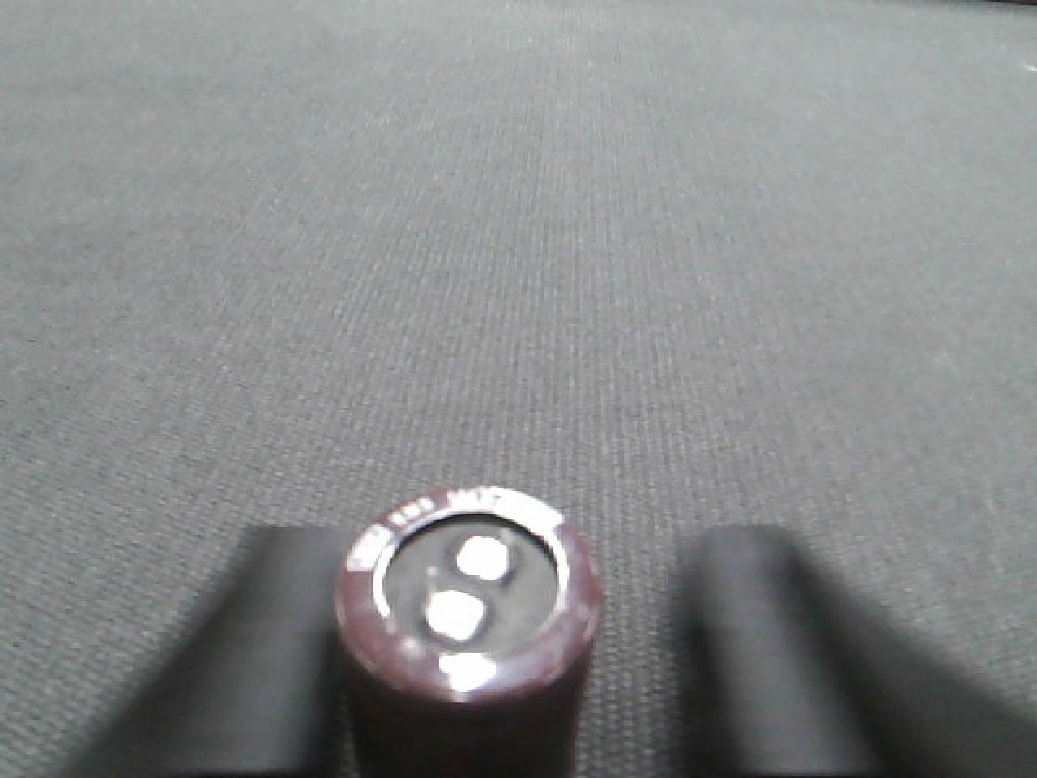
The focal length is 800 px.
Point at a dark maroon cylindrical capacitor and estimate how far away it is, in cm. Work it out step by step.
Pixel: (470, 590)
Opposite edges: (341, 632), (593, 632)
Size in the image = 593 − 341 = 252 px
Actual size ≈ 2.5 cm
Depth = focal length × actual size / size in the image = 800 × 2.5 / 252 = 7.9 cm
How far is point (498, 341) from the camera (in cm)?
18.3
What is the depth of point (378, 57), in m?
0.33
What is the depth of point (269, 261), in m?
0.20
